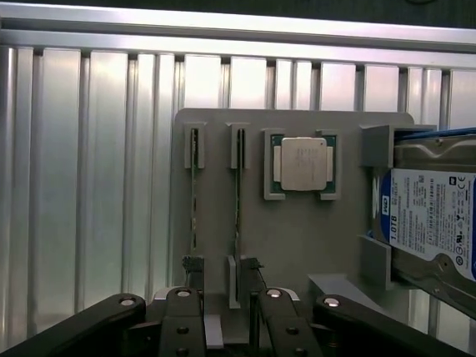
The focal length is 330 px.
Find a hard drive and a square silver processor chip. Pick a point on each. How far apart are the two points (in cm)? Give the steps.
Hard drive: at (424, 218), depth ≈ 21.4 cm
Square silver processor chip: at (304, 171), depth ≈ 26.6 cm
Gap in the image plane ≈ 7.1 cm
Depth gap = 26.6 - 21.4 = 5.2 cm
Distance = √(gap in the image plane² + depth gap²) = √(7.1² + 5.2²) = 8.8 cm
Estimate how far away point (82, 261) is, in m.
0.283
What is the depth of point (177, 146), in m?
0.281
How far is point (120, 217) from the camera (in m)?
0.283
